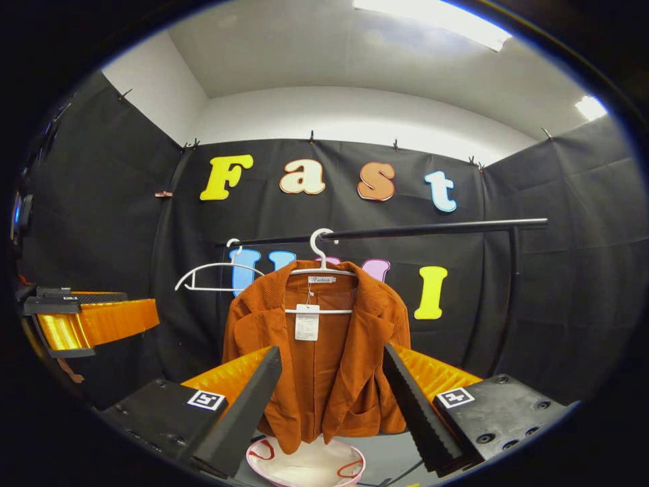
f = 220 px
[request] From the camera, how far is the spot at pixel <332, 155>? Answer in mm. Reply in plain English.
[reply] The estimated depth of the spot at pixel <332, 155> from the camera is 1084 mm.
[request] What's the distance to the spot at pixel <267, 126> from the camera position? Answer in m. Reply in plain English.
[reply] Looking through the camera, the spot at pixel <267, 126> is about 1.424 m away.
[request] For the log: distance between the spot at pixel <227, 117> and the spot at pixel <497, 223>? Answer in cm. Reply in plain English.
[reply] The spot at pixel <497, 223> lies at a distance from the spot at pixel <227, 117> of about 208.3 cm.
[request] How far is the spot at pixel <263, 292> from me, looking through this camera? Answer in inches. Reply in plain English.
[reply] Relative to the camera, the spot at pixel <263, 292> sits at a depth of 15.8 in.
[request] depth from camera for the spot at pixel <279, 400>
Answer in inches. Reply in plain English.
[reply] From the lens, the spot at pixel <279, 400> is about 13.0 in away.
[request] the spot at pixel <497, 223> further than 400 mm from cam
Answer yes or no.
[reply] no
